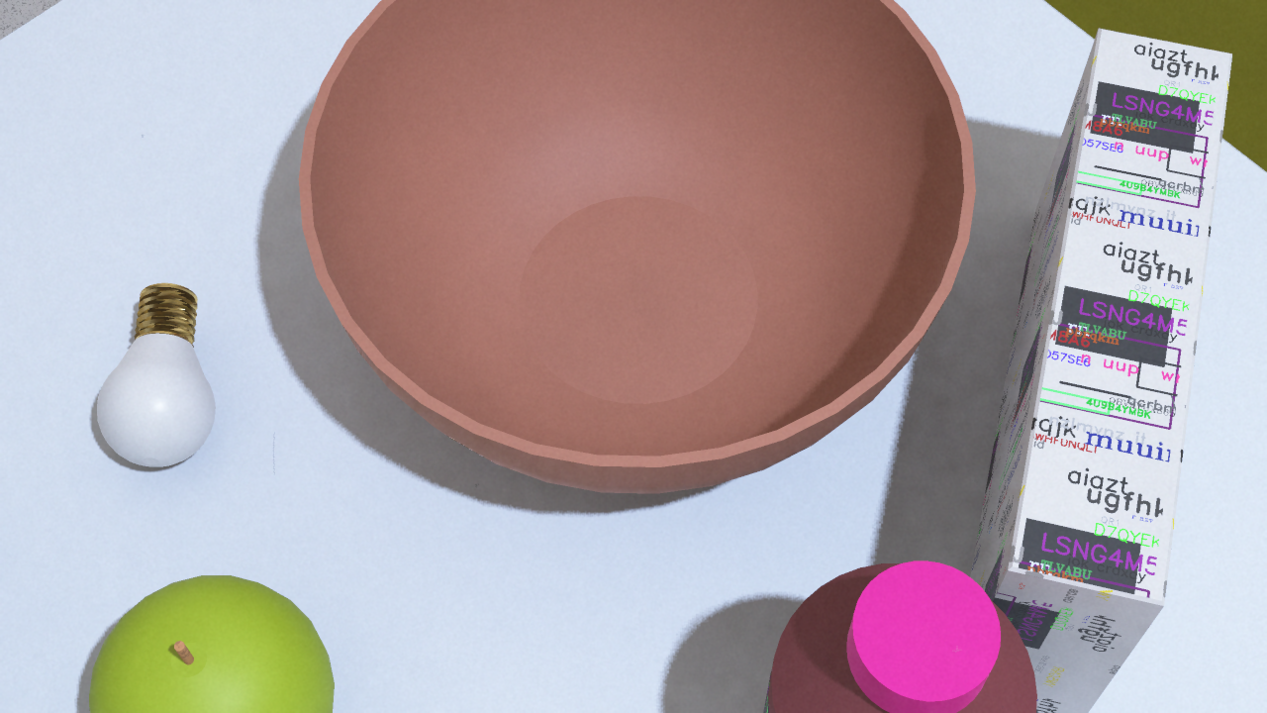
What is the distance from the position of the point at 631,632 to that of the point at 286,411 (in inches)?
4.76

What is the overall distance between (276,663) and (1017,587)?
7.00 inches

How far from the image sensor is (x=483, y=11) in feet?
1.753

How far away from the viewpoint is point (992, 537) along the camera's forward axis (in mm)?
466

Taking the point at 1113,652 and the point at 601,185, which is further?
the point at 601,185

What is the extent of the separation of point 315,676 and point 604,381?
0.127 metres

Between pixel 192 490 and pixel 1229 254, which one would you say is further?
pixel 1229 254

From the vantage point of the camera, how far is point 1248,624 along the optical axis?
19.70 inches

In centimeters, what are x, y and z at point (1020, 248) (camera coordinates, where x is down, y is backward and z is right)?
(-3.3, -55.7, 11.8)

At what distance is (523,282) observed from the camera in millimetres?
548

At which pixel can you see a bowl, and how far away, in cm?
(636, 223), 55.8 cm

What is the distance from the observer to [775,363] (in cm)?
53.1

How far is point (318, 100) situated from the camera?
49.2cm

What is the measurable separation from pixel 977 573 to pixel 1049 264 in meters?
0.084

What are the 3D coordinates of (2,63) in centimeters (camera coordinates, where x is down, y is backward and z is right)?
(-9.5, -59.3, -20.4)

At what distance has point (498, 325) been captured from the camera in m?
0.539

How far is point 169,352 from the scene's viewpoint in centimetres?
51.2

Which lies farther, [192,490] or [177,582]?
[192,490]
